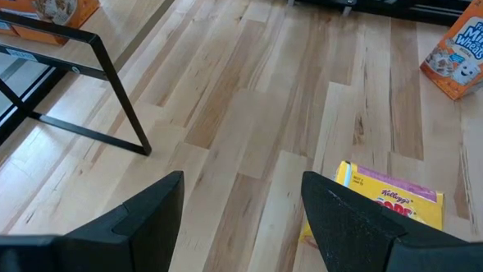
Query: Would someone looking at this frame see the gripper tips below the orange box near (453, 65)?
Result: Yes.
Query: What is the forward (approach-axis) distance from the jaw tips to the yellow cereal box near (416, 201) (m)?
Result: Roughly 0.060m.
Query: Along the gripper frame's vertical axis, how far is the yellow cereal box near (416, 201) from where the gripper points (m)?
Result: It's 0.048m down.
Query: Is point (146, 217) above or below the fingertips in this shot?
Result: In the shot, point (146, 217) is below the fingertips.
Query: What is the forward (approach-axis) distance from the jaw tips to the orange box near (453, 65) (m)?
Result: Roughly 0.291m.
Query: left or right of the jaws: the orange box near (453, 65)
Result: Right, judging by the image.
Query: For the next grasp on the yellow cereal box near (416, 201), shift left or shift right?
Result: Right, I think.
